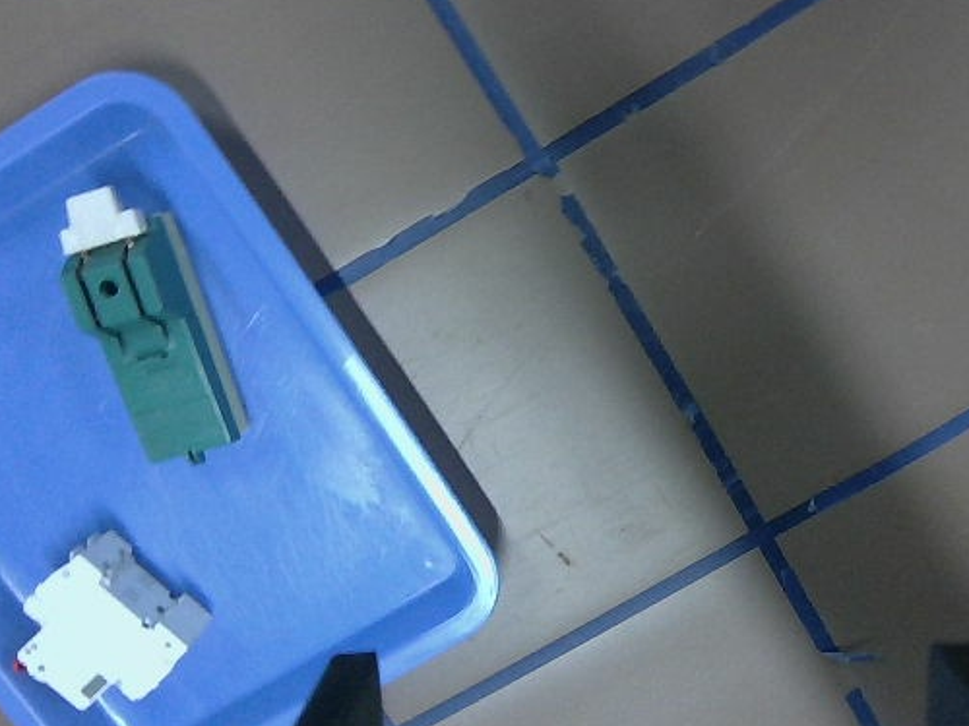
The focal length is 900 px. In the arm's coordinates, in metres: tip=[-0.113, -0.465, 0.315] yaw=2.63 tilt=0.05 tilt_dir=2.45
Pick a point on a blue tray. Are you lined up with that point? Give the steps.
Blue tray: at (369, 459)
Going straight down, the gripper lands at: (572, 380)
Gap right in the image ≈ -0.110 m
Gap up in the image ≈ -0.040 m
Image right, in the arm's axes = (cos(yaw), sin(yaw)) = (cos(2.63), sin(2.63)) = (-0.872, 0.490)
Image up, in the arm's axes = (-sin(yaw), cos(yaw)) = (-0.490, -0.872)
Move = gap right * image right + gap up * image up = -0.110 * (-0.872, 0.490) + (-0.040) * (-0.490, -0.872) = (0.116, -0.019) m
Target = tip + move = (-0.113, -0.465) + (0.116, -0.019) = (0.003, -0.484) m
Distance to move = sqrt(0.116^2 + (-0.019)^2) = 0.118 m
Lined up (within 0.02 m)? 0.118 >= 0.02, so no
